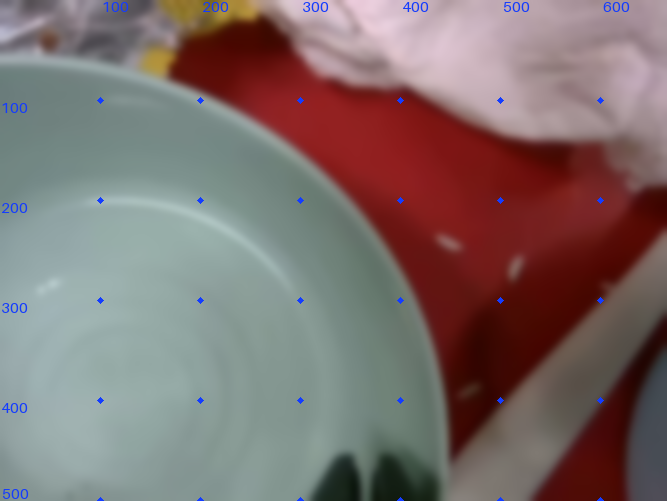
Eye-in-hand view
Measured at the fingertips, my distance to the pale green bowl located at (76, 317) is 71 millimetres.
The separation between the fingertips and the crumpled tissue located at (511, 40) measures 90 millimetres.
